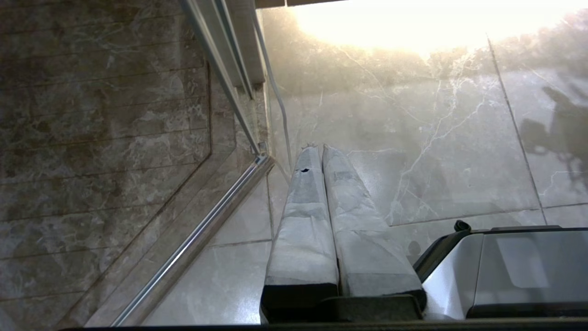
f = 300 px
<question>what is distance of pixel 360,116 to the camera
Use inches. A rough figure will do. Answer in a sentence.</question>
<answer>It's 27 in away.</answer>
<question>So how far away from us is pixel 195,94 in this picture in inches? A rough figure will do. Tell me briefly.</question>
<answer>Depth: 27 in.</answer>
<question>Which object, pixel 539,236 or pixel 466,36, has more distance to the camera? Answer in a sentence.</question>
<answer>Pixel 466,36 is further.</answer>
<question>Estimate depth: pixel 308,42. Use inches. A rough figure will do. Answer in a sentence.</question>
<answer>I'd say 29 in.</answer>
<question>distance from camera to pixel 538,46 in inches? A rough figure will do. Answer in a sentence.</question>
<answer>It's roughly 29 in from the lens.</answer>
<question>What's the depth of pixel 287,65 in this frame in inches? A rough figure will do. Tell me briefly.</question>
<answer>Roughly 29 in from the viewpoint.</answer>
